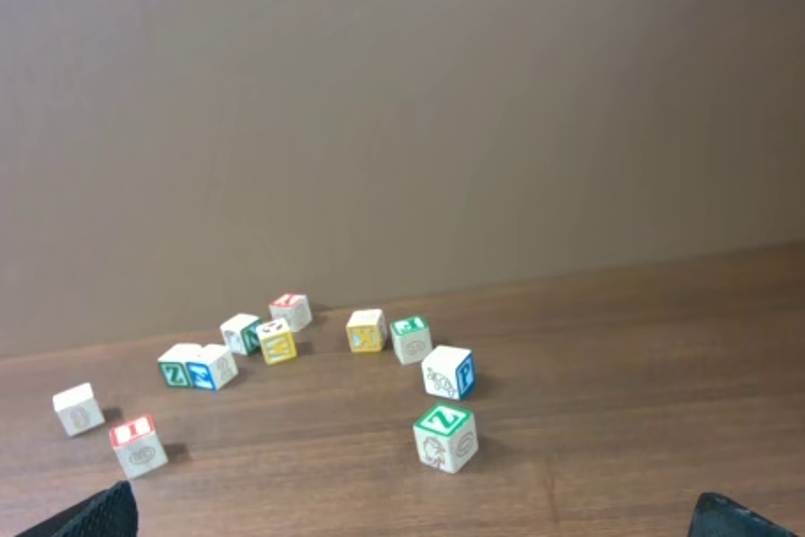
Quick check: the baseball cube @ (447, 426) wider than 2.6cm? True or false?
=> True
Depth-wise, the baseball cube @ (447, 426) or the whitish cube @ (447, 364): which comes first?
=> baseball cube
